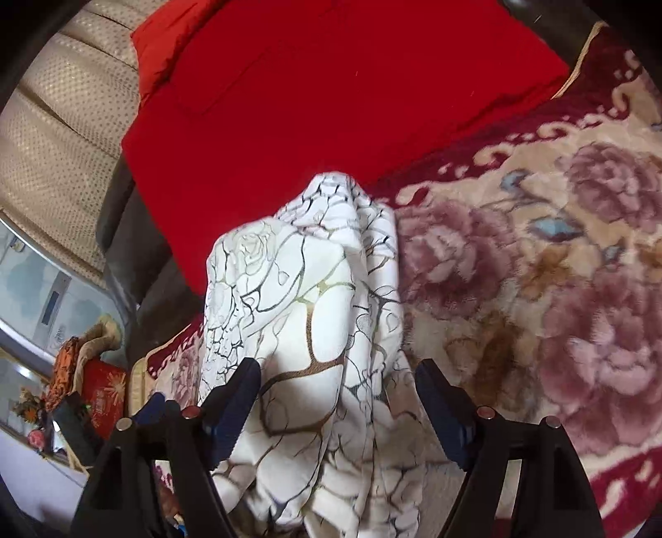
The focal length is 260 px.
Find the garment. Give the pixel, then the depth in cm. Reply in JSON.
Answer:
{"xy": [315, 290], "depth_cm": 14.4}

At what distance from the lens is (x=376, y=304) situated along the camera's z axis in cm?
17.5

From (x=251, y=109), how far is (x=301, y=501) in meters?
0.471

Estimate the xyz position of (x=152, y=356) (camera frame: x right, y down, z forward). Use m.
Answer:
(-0.559, 0.218, 0.625)

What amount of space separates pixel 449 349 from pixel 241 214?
38.6 centimetres

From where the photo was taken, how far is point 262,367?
0.134 m

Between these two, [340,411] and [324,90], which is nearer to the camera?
[340,411]

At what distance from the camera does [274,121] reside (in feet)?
1.080

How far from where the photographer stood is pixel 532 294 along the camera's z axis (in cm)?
13.5

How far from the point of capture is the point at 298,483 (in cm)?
9.7

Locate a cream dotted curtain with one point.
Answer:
[62, 124]

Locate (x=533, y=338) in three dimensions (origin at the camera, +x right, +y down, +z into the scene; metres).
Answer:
(0.127, 0.033, 0.122)

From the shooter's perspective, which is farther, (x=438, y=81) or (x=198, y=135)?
(x=198, y=135)

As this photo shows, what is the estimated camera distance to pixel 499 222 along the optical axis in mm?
177

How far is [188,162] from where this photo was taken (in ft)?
1.263

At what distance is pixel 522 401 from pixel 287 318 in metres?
0.152

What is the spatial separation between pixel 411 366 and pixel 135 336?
0.962 meters

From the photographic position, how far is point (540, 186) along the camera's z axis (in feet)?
0.526

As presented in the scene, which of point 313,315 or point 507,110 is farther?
point 507,110
